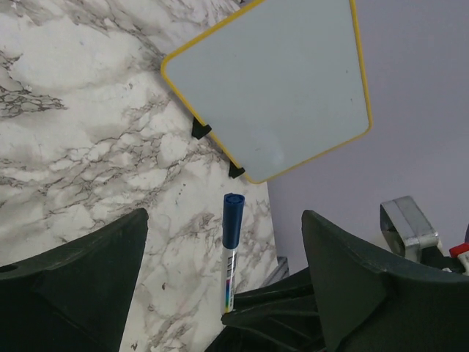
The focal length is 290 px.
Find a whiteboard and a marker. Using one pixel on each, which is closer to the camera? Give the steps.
Whiteboard: at (274, 77), depth ≈ 45.1 cm
Marker: at (233, 202), depth ≈ 15.8 cm
Comparison: 15.8 < 45.1
Answer: marker
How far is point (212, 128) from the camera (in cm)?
50.5
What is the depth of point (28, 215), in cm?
25.6
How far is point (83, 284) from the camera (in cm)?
8.7
